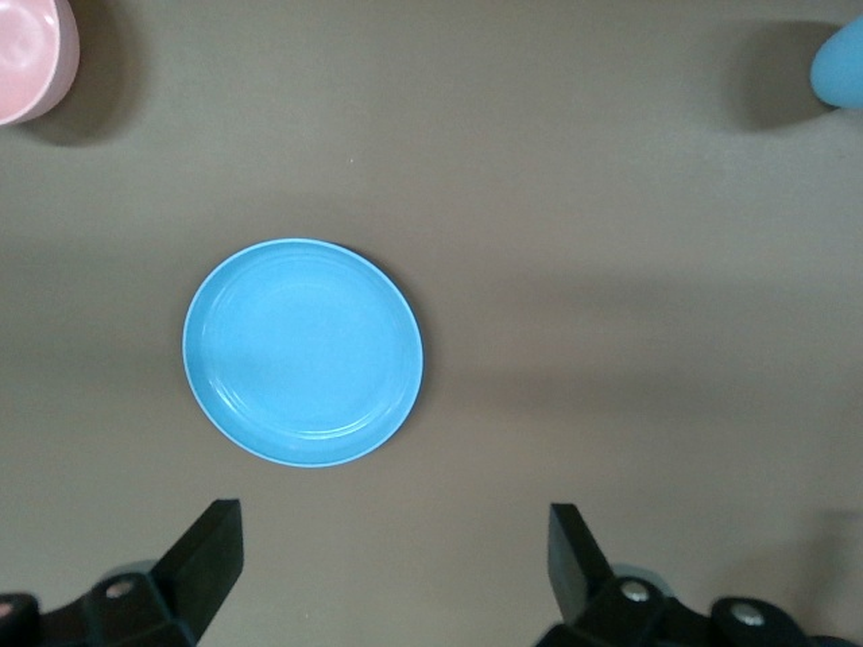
**Question:** How far are the fingers' ends from the blue plate seen at 304,347 (inches)?
**Answer:** Distance is 12.1 inches.

